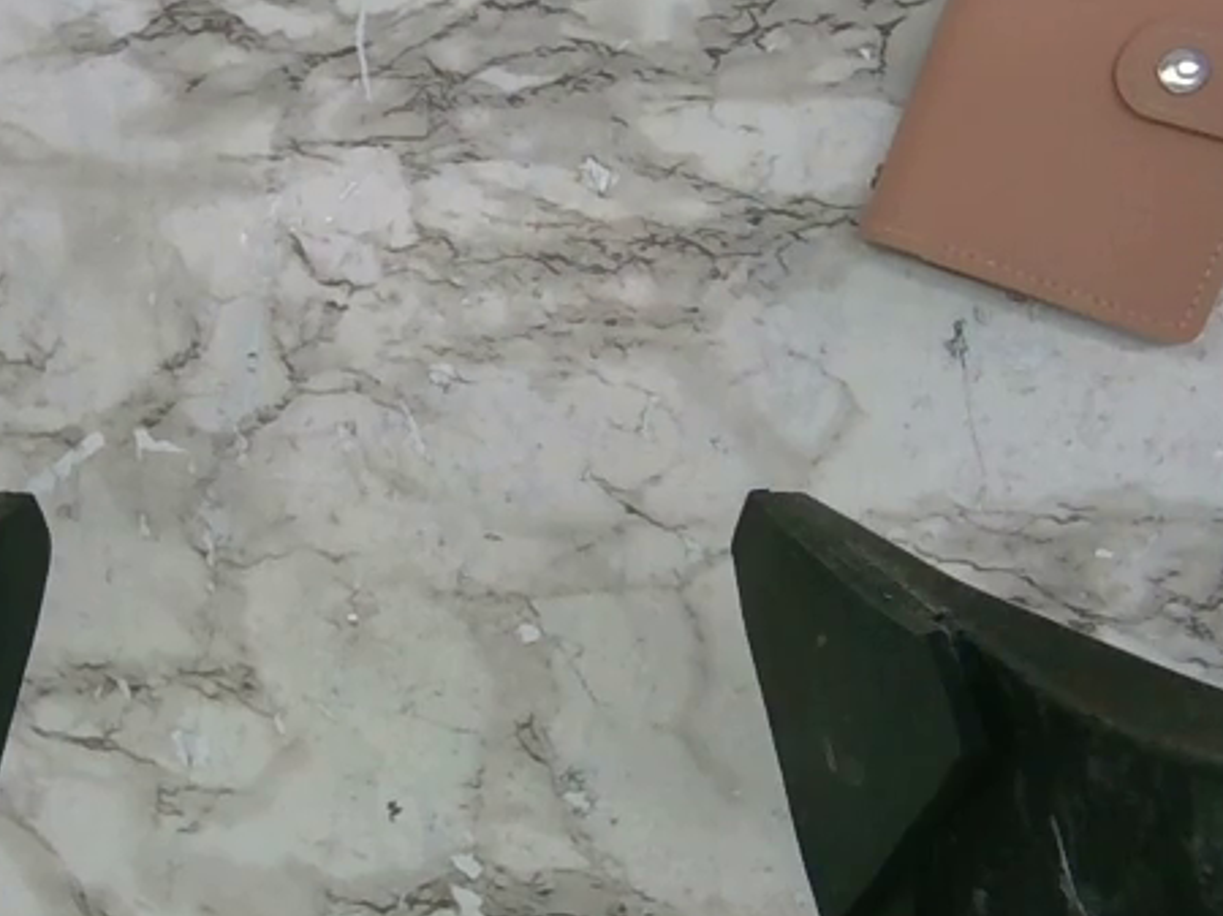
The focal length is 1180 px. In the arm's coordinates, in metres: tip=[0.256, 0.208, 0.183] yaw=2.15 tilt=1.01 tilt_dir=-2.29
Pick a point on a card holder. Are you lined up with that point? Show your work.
Card holder: at (1129, 80)
Going straight down, the gripper lands at: (662, 487)
Gap right in the picture ≈ 0.107 m
Gap up in the picture ≈ 0.087 m
Picture right, in the arm's axes = (cos(yaw), sin(yaw)) = (cos(2.15), sin(2.15)) = (-0.547, 0.837)
Picture up, in the arm's axes = (-sin(yaw), cos(yaw)) = (-0.837, -0.547)
Move = gap right × picture right + gap up × picture up = 0.107 × (-0.547, 0.837) + 0.087 × (-0.837, -0.547) = (-0.131, 0.042) m
Goal = tip + move = (0.256, 0.208) + (-0.131, 0.042) = (0.125, 0.250) m
Distance to move = √((-0.131)² + 0.042²) = 0.138 m
Lined up (within 0.02 m)? 0.138 ≥ 0.02, so no
